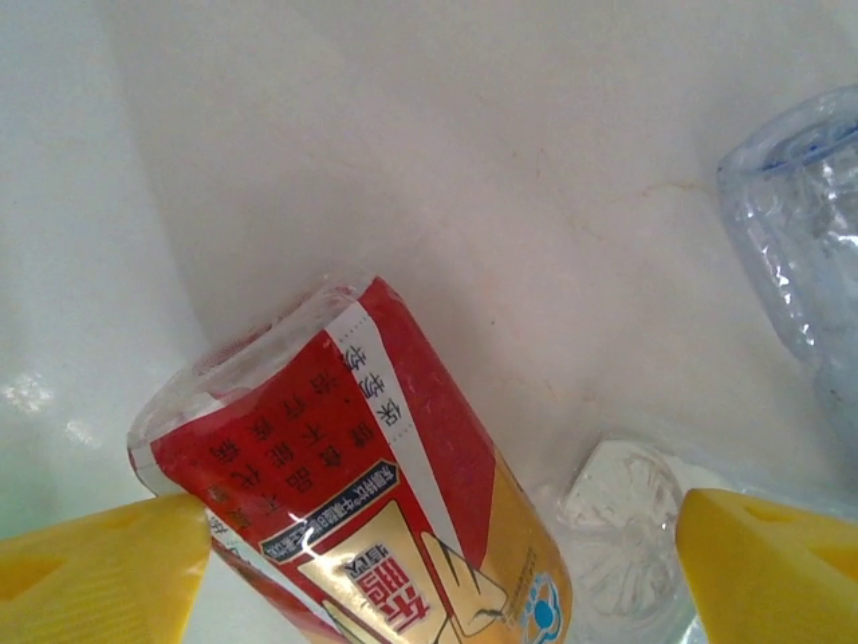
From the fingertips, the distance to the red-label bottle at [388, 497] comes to 1.0 centimetres.
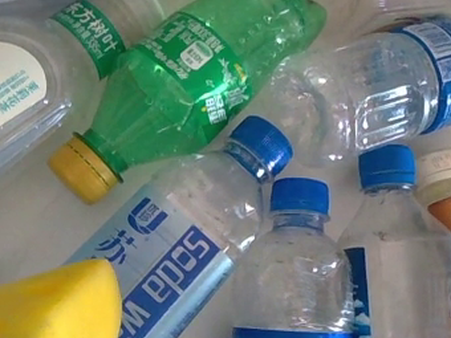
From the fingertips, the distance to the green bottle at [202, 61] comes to 15.8 centimetres.
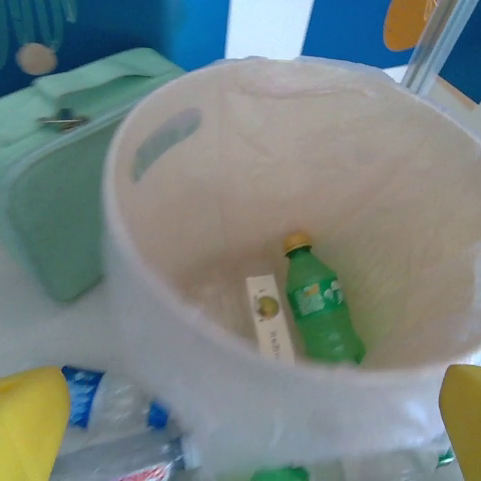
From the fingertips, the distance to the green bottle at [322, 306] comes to 32.4 centimetres.
